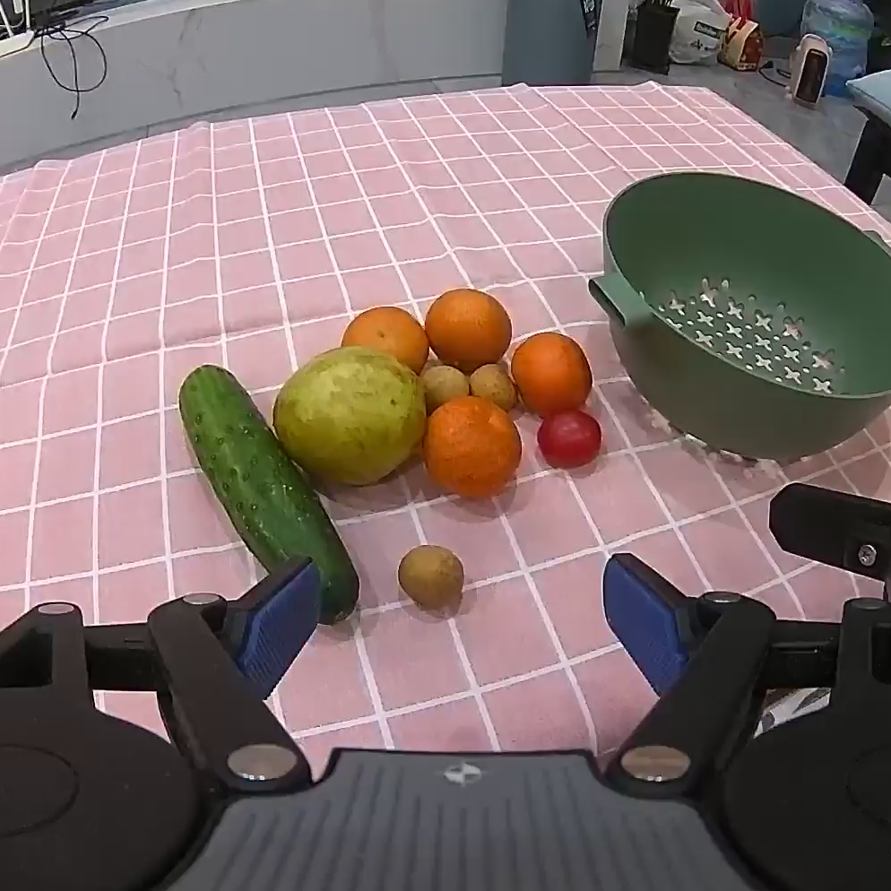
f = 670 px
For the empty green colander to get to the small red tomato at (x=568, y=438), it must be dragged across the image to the left.
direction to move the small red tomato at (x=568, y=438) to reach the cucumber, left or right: left
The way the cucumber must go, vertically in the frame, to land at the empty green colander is up.
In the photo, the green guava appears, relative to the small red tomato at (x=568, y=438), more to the left.
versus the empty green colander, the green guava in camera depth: closer
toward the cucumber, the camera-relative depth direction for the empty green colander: closer
